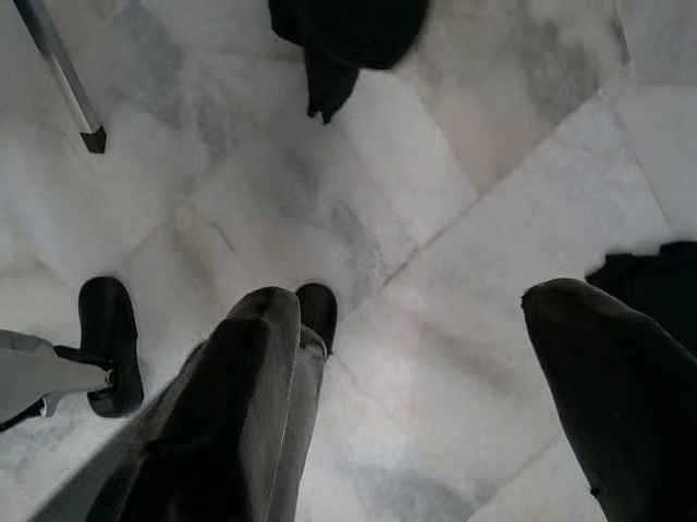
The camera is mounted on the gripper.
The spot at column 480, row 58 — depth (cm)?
~59.3 cm
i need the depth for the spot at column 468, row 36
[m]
~0.590 m
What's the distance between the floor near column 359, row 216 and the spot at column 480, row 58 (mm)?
~272 mm
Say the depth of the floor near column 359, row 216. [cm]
~59.9 cm
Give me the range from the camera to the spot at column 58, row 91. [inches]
~22.3 in
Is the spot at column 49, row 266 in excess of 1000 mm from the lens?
no
